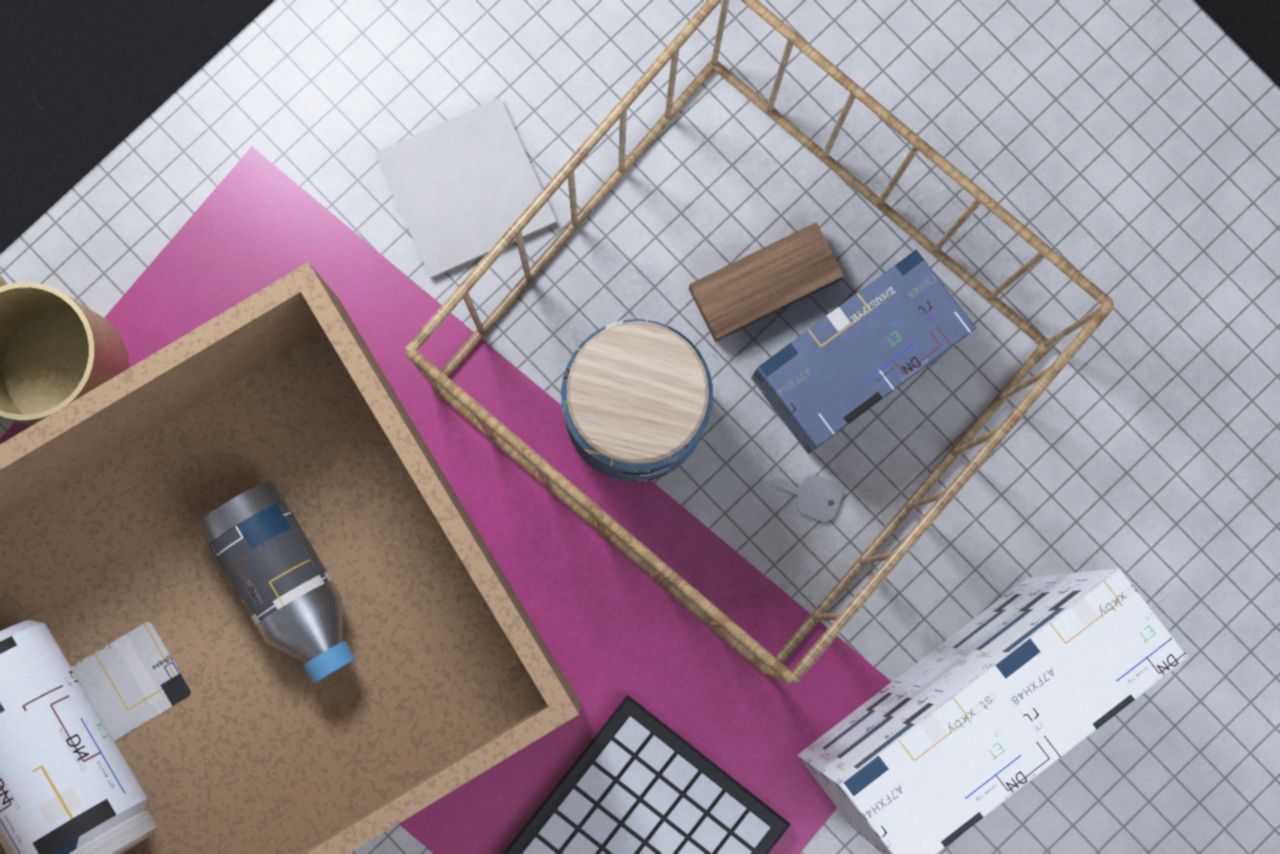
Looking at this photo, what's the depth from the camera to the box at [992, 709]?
4.4 ft

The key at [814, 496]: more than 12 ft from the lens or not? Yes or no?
no

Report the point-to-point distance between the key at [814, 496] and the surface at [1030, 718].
1.1 ft

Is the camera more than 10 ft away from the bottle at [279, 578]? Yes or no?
no

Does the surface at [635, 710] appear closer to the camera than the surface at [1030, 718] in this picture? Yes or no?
no

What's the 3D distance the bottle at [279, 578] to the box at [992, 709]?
1.5 ft

